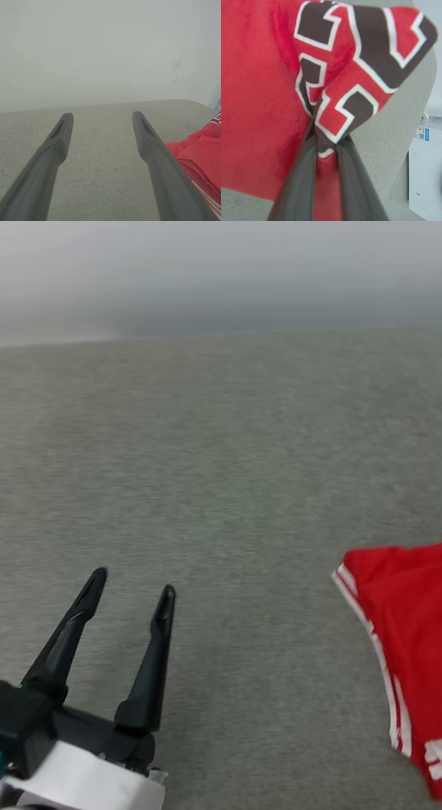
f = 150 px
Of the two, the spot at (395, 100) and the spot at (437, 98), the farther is the spot at (437, 98).
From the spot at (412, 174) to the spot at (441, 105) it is 47.5 centimeters.
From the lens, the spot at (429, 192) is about 91.2 centimeters away.
